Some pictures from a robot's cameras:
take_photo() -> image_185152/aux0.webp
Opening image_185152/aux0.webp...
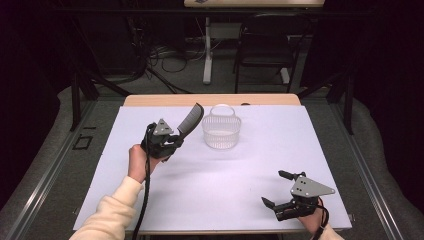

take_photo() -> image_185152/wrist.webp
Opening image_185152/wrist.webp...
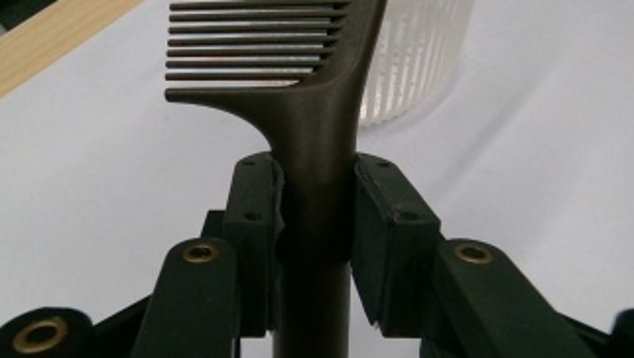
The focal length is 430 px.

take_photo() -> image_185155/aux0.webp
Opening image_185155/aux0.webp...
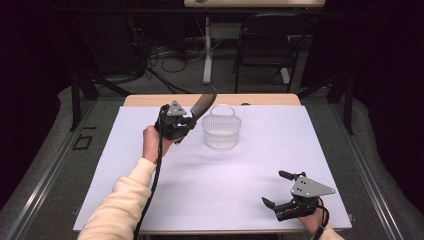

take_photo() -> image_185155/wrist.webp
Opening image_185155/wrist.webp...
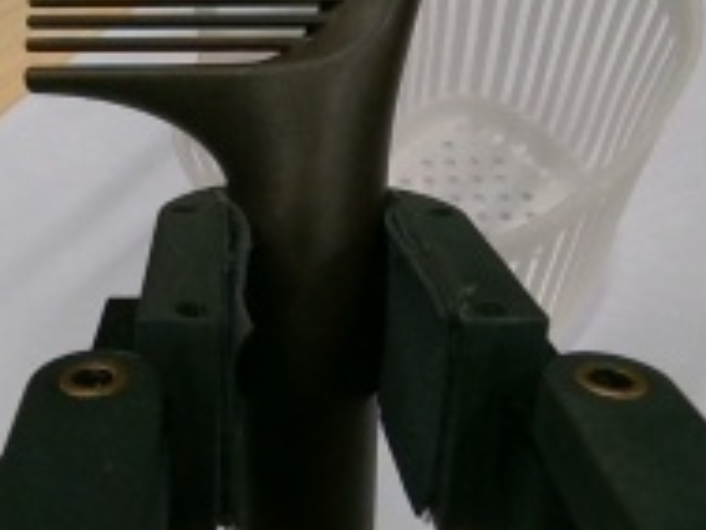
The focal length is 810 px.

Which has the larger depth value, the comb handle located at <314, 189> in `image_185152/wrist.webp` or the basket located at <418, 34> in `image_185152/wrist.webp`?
the basket
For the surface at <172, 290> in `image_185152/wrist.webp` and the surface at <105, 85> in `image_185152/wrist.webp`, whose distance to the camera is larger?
That would be the surface at <105, 85> in `image_185152/wrist.webp`.
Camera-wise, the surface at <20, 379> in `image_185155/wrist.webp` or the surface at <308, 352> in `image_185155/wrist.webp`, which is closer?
The surface at <308, 352> in `image_185155/wrist.webp` is nearer the lens.
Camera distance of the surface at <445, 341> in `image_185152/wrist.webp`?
Maybe 2.8 in.
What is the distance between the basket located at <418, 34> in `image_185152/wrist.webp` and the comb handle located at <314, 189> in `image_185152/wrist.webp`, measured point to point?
5.2 in
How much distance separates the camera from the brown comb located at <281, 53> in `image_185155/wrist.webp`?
Roughly 3.7 in from the viewpoint.
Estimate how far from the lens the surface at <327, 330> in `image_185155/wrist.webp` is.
Estimated at 3.9 in.
